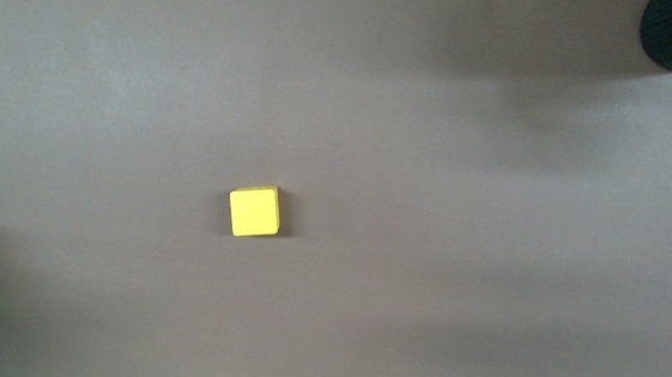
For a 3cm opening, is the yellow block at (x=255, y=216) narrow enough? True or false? False
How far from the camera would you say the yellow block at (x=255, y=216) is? Estimated at 20.1in.
